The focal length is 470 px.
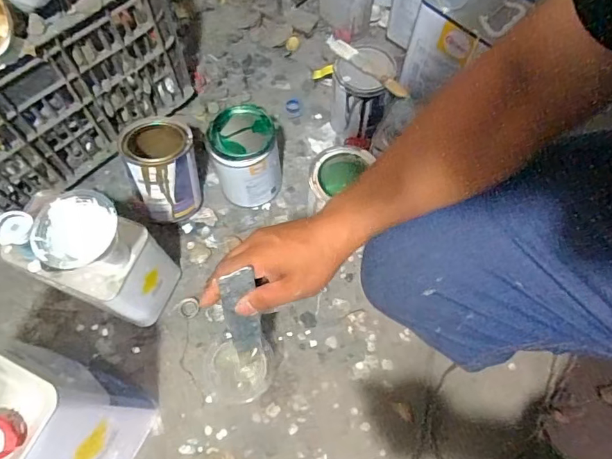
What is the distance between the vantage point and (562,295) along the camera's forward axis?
16.42 inches

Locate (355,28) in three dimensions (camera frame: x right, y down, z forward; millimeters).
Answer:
(102, -413, 966)

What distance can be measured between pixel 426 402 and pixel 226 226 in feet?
1.346

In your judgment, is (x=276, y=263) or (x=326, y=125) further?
(x=326, y=125)

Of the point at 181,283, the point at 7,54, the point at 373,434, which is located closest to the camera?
the point at 7,54

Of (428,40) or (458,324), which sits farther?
(428,40)

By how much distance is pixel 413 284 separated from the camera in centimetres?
46.6

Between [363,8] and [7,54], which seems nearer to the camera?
[7,54]

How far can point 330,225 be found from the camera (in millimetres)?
422

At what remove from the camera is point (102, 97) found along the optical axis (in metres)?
0.748

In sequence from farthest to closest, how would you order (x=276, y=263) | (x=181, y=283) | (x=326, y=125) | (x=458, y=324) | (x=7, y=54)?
(x=326, y=125) → (x=181, y=283) → (x=7, y=54) → (x=458, y=324) → (x=276, y=263)

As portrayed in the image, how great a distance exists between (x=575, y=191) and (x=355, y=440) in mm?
448

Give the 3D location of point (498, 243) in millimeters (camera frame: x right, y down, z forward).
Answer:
(177, 13, 432)

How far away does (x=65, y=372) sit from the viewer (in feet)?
1.973

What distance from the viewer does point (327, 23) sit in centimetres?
99.6

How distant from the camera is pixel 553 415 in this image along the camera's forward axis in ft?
2.178

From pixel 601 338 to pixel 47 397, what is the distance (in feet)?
1.585

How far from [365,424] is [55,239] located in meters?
0.474

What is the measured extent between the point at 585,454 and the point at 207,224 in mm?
656

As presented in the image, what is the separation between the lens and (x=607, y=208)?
0.399m

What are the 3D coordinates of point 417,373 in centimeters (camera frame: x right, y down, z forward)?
(16.5, 21.3, 69.6)

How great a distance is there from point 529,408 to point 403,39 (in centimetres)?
72.3

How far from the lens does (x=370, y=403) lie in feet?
2.228
